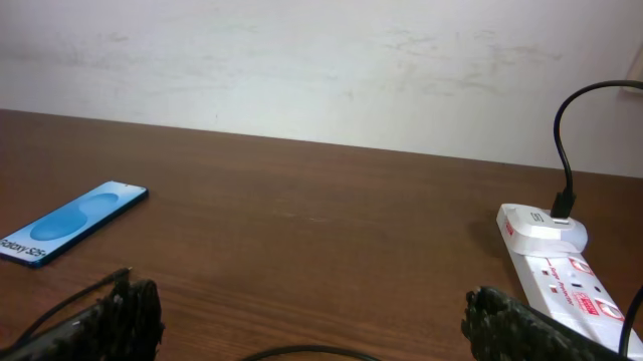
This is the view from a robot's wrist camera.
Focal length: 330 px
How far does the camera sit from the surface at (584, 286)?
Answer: In this image, the depth of the surface at (584, 286) is roughly 11.7 inches.
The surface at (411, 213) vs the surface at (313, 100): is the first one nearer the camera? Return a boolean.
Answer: true
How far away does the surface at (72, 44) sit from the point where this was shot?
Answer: The distance between the lens and the surface at (72, 44) is 25.9 inches.
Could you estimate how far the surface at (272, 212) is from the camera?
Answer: Relative to the camera, the surface at (272, 212) sits at a depth of 17.1 inches.
